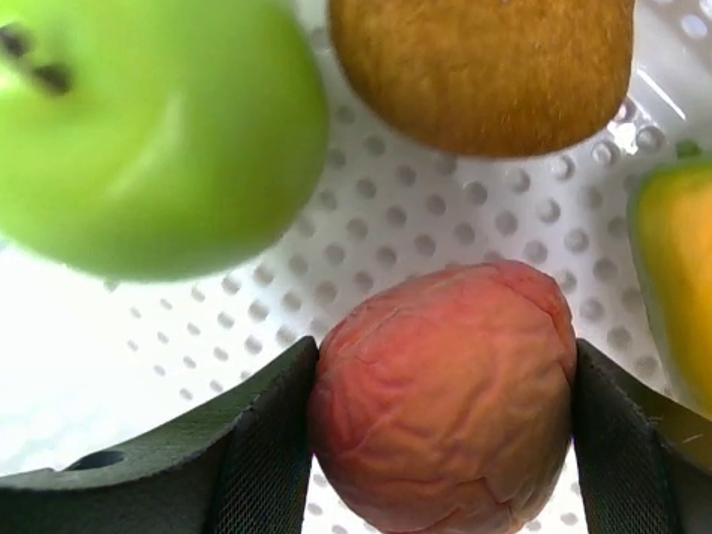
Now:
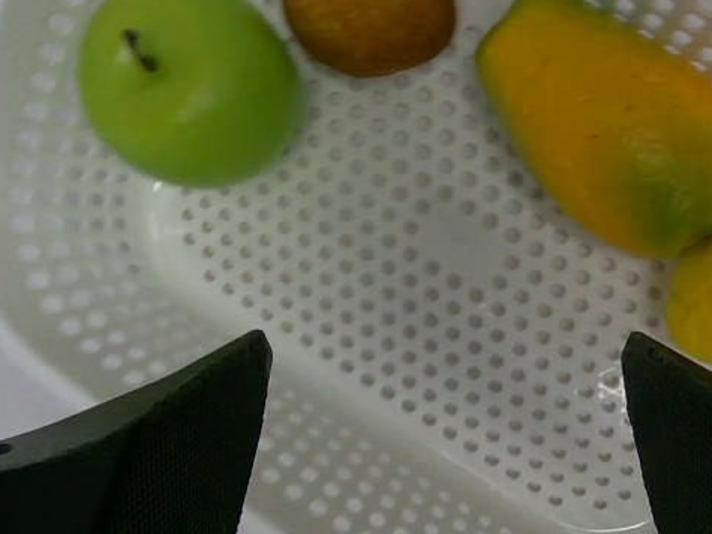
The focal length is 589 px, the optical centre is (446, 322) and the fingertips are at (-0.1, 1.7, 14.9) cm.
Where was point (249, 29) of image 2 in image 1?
[261, 37]
